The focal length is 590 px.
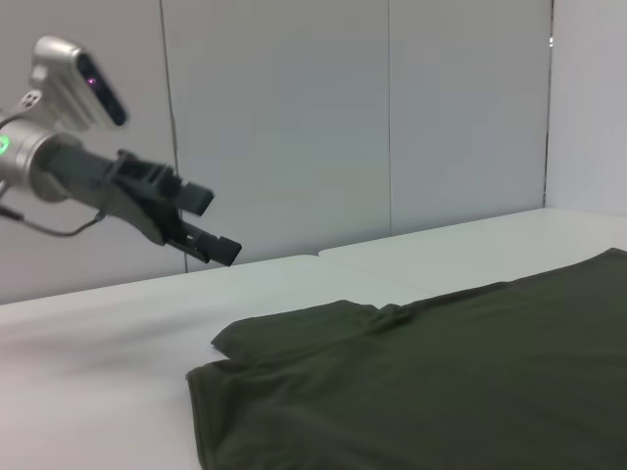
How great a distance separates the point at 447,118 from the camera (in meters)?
1.12

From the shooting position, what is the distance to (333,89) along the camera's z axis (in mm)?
973

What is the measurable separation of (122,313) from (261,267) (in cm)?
24.8

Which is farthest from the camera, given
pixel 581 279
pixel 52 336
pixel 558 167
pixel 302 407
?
pixel 558 167

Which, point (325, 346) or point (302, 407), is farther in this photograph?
point (325, 346)

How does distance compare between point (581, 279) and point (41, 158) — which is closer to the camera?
point (41, 158)

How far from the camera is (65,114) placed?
0.58m

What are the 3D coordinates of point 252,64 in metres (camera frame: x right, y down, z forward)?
(-0.100, -0.258, 0.889)

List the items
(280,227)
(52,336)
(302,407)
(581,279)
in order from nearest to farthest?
(302,407) → (52,336) → (581,279) → (280,227)

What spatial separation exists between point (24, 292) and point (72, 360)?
0.26 metres

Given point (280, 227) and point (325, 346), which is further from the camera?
point (280, 227)

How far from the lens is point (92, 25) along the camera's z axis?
0.77m

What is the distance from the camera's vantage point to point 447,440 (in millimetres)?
387

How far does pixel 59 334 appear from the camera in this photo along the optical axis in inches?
25.35

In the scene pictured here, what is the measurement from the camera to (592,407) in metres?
0.43

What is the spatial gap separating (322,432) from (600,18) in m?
1.05

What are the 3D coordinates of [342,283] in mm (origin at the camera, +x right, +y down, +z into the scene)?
(31, 63, 796)

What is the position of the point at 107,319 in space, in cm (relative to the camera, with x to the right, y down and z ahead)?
(-24.3, 9.5, 68.4)

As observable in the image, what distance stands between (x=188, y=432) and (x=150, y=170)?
22.6 cm

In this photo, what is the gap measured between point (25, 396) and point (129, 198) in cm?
18.6

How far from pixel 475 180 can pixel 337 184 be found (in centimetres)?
33.1

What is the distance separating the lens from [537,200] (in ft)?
4.24

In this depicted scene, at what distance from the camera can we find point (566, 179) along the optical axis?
124.2cm
